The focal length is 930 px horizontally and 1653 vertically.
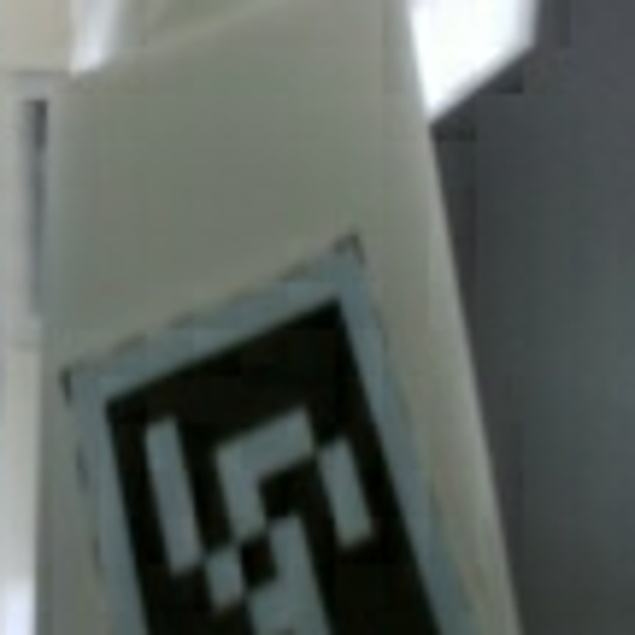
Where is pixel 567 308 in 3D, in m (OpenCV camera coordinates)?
(0.075, -0.001, 0.294)

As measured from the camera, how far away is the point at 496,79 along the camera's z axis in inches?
9.37

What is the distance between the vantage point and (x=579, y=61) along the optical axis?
0.808 ft

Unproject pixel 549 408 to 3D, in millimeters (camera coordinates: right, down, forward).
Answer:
(76, 17, 317)

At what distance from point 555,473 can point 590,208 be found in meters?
0.079

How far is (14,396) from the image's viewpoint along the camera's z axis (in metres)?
0.113

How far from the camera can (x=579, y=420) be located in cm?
32.8

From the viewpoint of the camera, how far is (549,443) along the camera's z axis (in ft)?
1.073

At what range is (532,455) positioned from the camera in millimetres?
327

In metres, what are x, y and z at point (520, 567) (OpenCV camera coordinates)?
(0.076, 0.053, 0.361)

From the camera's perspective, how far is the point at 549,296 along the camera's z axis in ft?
0.944

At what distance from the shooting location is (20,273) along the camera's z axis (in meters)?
0.117

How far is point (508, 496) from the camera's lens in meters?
0.334
